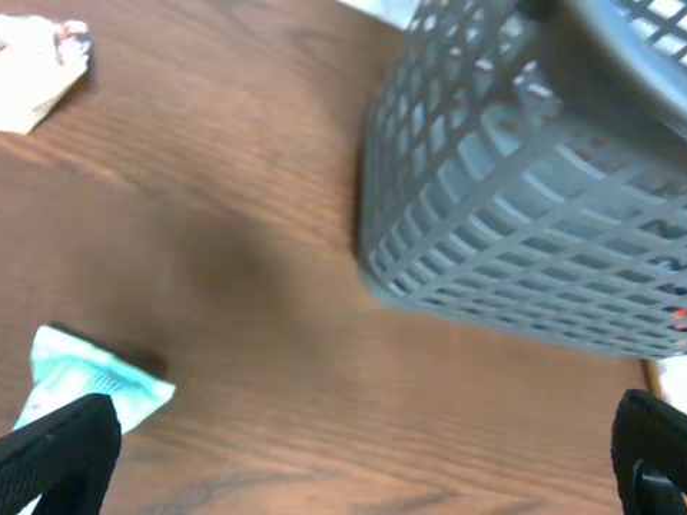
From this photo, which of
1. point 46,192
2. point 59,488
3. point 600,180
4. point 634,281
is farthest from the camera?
point 46,192

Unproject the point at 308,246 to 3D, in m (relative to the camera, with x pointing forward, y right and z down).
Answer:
(0.392, -0.030, -0.009)

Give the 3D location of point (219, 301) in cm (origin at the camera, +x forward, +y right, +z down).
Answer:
(34.0, -9.1, 3.2)

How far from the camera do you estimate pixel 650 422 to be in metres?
0.082

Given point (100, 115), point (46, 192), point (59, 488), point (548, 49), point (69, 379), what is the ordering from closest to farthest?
point (59, 488)
point (548, 49)
point (69, 379)
point (46, 192)
point (100, 115)

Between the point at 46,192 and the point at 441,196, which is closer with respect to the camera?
the point at 441,196

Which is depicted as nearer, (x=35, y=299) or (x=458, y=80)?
(x=458, y=80)

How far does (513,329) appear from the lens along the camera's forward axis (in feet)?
1.370

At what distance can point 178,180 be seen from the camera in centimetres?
37.0

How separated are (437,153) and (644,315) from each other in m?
0.207

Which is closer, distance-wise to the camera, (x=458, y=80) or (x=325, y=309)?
(x=458, y=80)

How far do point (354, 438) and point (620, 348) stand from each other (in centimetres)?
26.6

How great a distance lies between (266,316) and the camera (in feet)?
1.145

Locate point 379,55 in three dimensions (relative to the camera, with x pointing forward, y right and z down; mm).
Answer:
(553, 43, -241)

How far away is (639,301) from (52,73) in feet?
1.434

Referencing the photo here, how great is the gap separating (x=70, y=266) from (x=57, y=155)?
0.092m

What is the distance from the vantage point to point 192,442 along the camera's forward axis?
0.291 m

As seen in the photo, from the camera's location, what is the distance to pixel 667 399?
0.458 m

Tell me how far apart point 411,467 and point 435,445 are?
0.028 m

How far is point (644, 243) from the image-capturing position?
0.242 m

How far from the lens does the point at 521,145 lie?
0.207 meters

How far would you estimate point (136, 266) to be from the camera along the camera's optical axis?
0.327 metres

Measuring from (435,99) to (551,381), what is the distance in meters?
0.294
